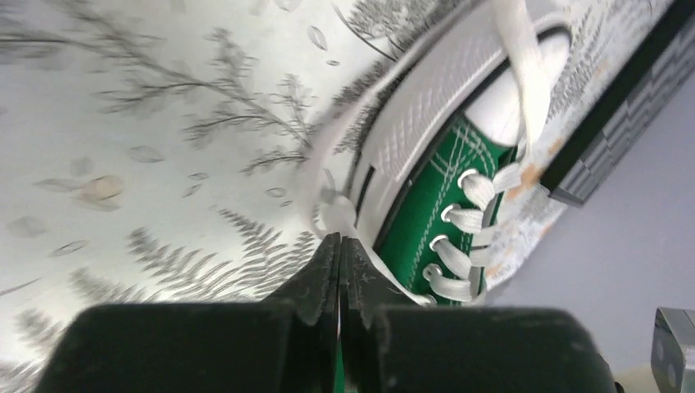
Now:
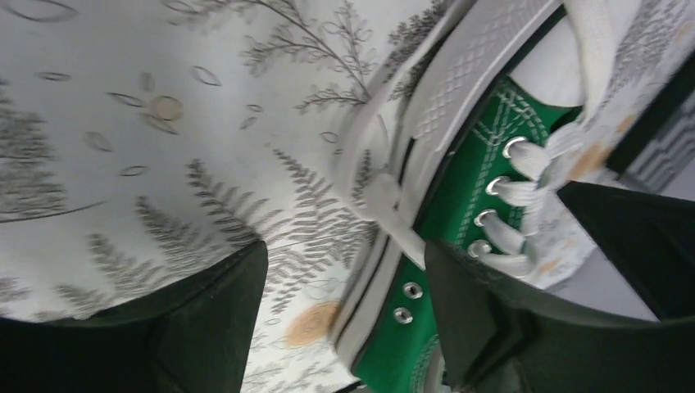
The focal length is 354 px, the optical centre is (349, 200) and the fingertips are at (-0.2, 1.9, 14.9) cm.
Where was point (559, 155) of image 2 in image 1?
[503, 190]
